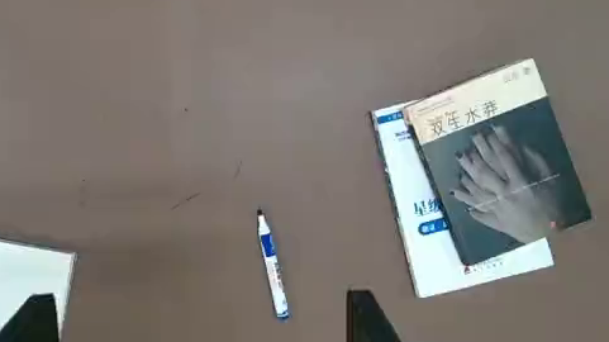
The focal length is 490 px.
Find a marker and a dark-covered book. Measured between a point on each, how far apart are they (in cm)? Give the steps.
Marker: at (266, 243), depth ≈ 60.0 cm
Dark-covered book: at (505, 183), depth ≈ 58.6 cm
Offset in the image plane ≈ 29.7 cm
Depth offset = 60.0 − 58.6 = 1.4 cm
Total distance = √(offset in the image plane² + depth offset²) = √(29.7² + 1.4²) = 29.7 cm
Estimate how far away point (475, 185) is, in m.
0.587
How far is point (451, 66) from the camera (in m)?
0.616
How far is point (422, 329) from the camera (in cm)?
60.8
